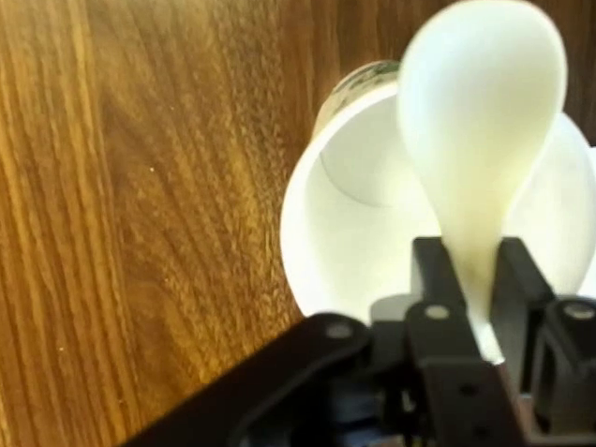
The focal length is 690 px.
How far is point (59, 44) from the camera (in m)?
0.267
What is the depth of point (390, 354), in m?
0.123
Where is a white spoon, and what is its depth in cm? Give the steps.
Location: (484, 57)
Endpoints: (399, 127), (530, 172)
Size in pixels = √((530 - 399)² + (172 - 127)²) = 139 px
Real size ≈ 3.2 cm
Depth = focal length × real size / size in pixels = 690 × 3.2 / 139 = 15.9 cm
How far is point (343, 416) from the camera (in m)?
0.120
